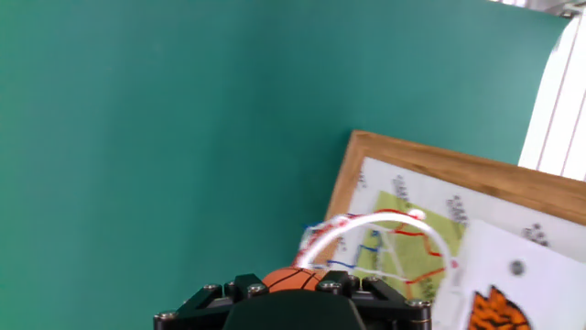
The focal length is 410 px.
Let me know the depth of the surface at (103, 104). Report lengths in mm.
501mm
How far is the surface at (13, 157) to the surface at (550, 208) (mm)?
562mm
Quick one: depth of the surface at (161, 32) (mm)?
496mm
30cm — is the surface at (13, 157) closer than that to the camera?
nope
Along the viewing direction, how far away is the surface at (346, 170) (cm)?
52.0cm
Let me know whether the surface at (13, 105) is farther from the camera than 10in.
yep
